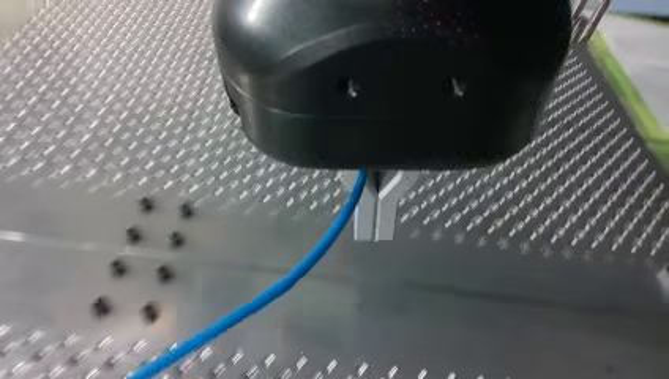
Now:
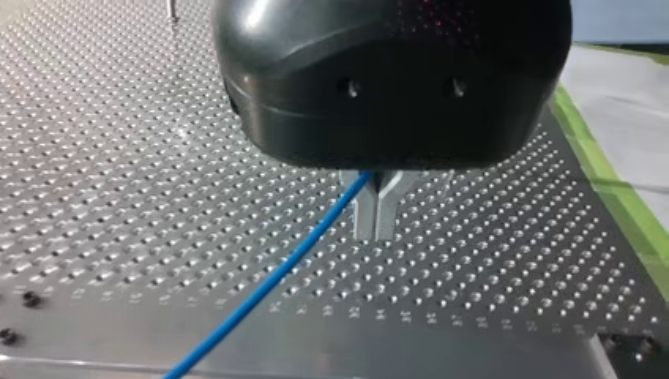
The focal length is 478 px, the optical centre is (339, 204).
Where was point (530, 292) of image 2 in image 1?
[604, 231]
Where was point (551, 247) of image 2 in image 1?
[618, 194]
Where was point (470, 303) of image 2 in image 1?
[555, 237]
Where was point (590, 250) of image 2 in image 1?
[651, 199]
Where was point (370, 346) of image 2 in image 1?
[475, 266]
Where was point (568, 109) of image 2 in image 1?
[618, 74]
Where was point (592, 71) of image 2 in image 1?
[635, 40]
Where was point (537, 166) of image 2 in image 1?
[597, 124]
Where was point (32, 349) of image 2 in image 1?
[193, 252]
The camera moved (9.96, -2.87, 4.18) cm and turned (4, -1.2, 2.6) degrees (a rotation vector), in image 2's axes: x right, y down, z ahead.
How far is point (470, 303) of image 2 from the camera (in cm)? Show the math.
Match in image 1: (555, 237)
Lens distortion: small
With the camera's turn undone = (555, 237) rotated by (-4, 1.2, -2.6) degrees = (571, 261)
Disparity in x = 571 - 470 = 101 px
Pixels from centre = 571 - 339 = 232 px
Depth = (focal length * move right - pixels from centre * move ahead) / disparity = (478 * 9.96 - 232 * 4.18) / 101 = (4760.88 - 969.76) / 101 = 3791.12 / 101 = 37.5 cm
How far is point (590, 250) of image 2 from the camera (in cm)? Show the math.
Match in image 1: (651, 199)
Lens distortion: small
With the camera's turn undone = (651, 199) rotated by (-4, 1.2, -2.6) degrees = (666, 218)
Disparity in x = 666 - 590 = 76 px
Pixels from centre = 666 - 339 = 327 px
Depth = (focal length * move right - pixels from centre * move ahead) / disparity = (478 * 9.96 - 327 * 4.18) / 76 = (4760.88 - 1366.86) / 76 = 3394.02 / 76 = 44.7 cm
